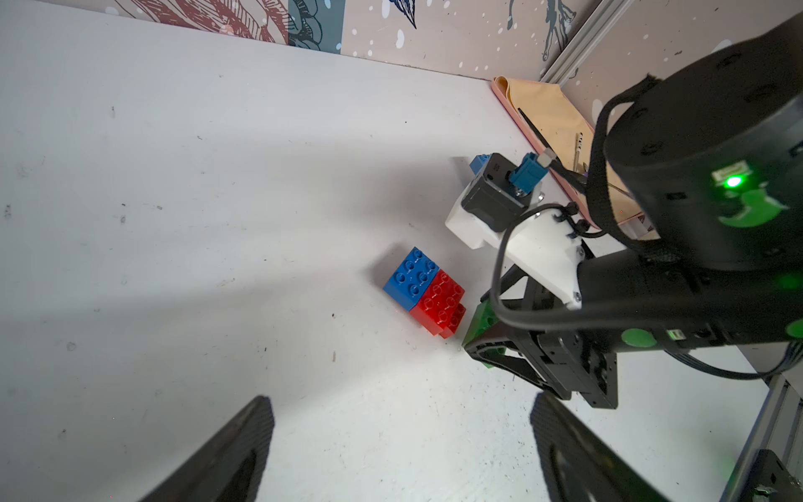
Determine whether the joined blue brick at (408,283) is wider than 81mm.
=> nope
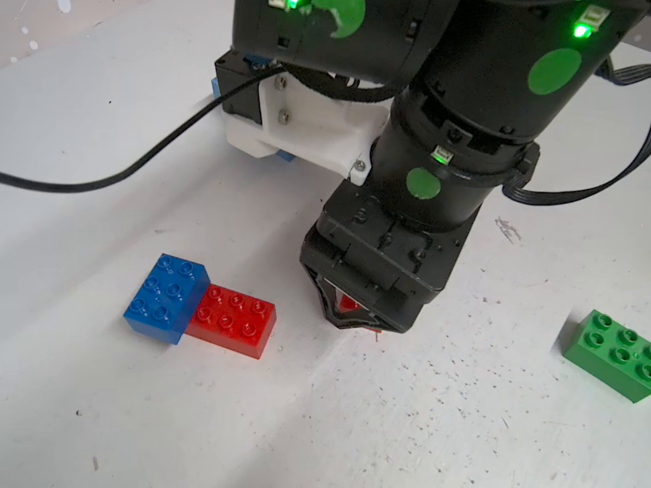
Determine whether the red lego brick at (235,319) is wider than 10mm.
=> yep
